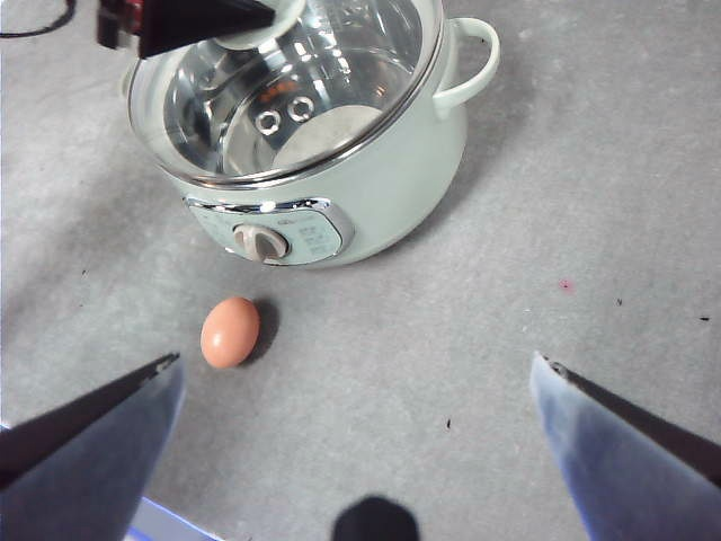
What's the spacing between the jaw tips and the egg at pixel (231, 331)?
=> 0.282 meters
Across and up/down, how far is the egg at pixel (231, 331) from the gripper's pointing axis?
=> left 0.106 meters and down 0.116 meters
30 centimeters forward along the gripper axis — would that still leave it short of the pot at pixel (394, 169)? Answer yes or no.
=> no
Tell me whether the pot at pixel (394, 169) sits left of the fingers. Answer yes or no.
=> no
